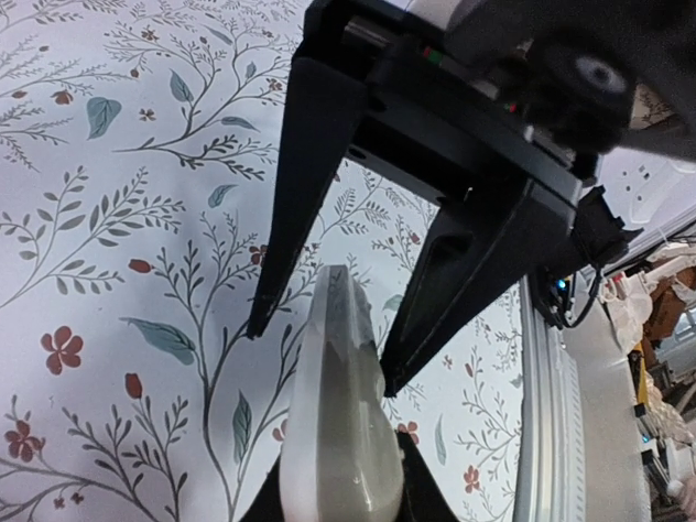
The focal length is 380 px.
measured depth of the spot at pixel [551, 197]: 3.6 inches.
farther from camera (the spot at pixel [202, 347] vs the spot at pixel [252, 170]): The spot at pixel [252, 170].
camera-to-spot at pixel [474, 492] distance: 7.7 inches.
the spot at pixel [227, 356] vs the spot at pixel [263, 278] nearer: The spot at pixel [263, 278].
